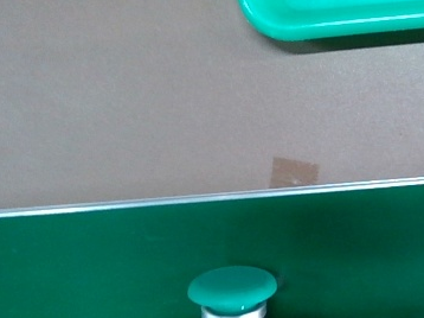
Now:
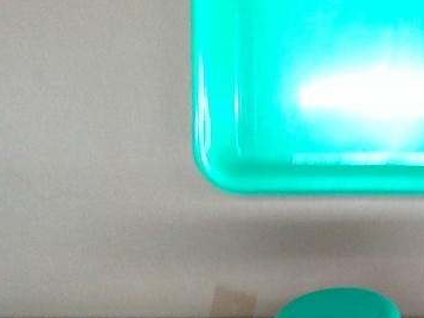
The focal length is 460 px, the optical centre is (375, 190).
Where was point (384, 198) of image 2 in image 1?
out of view
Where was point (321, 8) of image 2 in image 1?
out of view
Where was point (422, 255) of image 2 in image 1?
out of view
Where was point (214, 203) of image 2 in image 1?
[264, 63]
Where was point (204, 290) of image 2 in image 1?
[261, 162]
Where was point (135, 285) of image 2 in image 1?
[187, 163]
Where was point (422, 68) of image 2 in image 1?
out of view
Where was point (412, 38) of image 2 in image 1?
out of view
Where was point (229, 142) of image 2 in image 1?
out of view
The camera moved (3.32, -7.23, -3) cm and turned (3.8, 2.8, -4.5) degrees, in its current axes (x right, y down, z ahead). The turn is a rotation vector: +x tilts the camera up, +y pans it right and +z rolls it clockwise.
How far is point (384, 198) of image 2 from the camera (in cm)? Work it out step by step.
In image 1: out of view, so can't triangulate
Estimated depth ≈ 30.9 cm
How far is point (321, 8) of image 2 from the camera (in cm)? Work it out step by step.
In image 1: out of view, so can't triangulate
Estimated depth ≈ 30.1 cm
